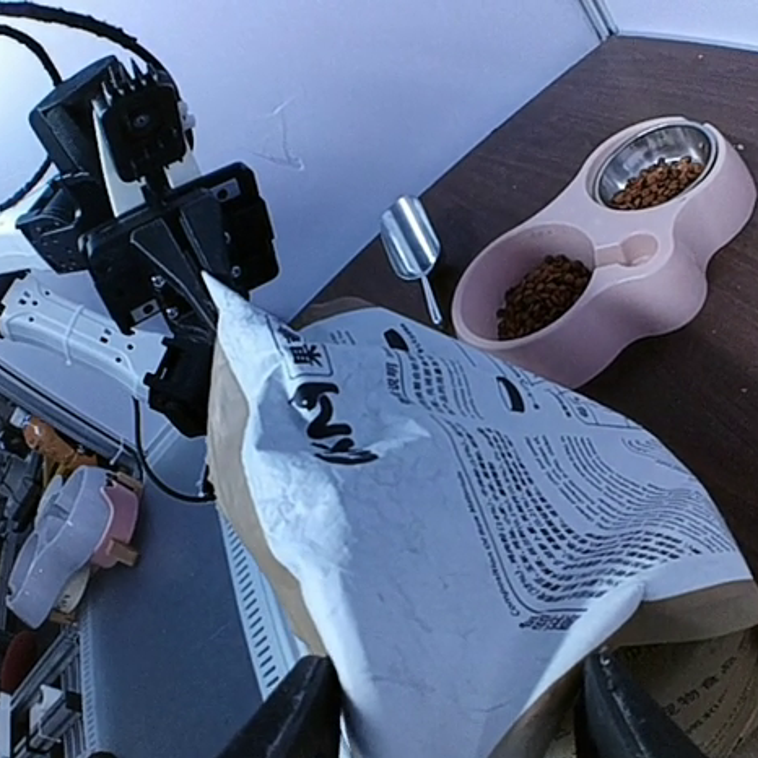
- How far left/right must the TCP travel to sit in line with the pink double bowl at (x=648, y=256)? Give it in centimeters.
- 14.8 cm right, roughly.
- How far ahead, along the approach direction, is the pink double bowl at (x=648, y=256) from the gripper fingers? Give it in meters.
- Estimated 0.337 m.
